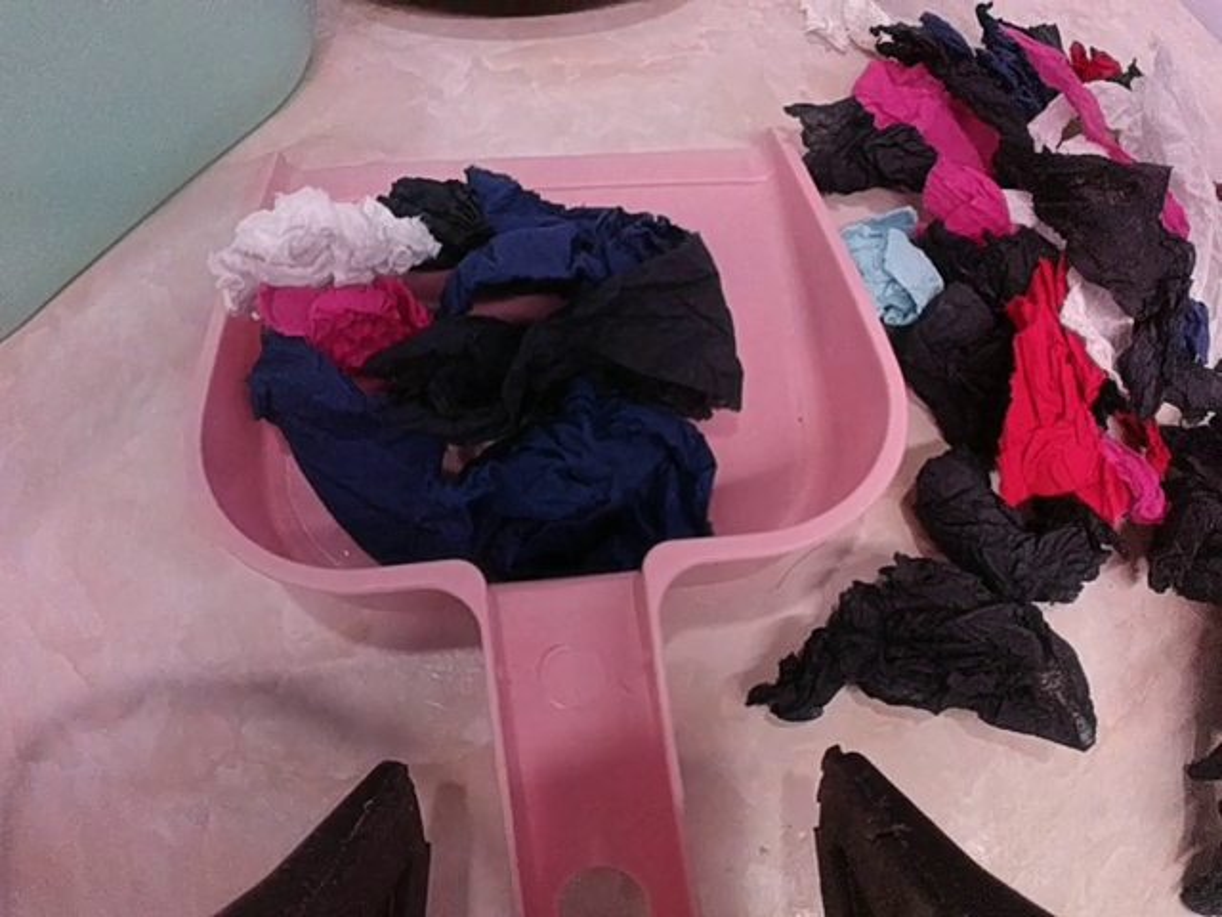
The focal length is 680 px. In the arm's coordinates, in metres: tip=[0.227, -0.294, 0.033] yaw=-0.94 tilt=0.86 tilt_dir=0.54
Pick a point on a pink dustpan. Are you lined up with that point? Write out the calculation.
Pink dustpan: pixel (812, 447)
Spot straight below the gripper: (621, 793)
Gap right in the picture ≈ 0.046 m
Gap up in the picture ≈ 0.068 m
Picture right, in the arm's axes = (cos(yaw), sin(yaw)) = (cos(-0.94), sin(-0.94)) = (0.590, -0.808)
Picture up, in the arm's axes = (-sin(yaw), cos(yaw)) = (0.808, 0.590)
Move = gap right * picture right + gap up * picture up = 0.046 * (0.590, -0.808) + 0.068 * (0.808, 0.590) = (0.082, 0.003) m
Goal = tip + move = (0.227, -0.294) + (0.082, 0.003) = (0.309, -0.291) m
Length of the move = sqrt(0.082^2 + 0.003^2) = 0.082 m
Lined up (within 0.02 m)? 0.082 >= 0.02, so no
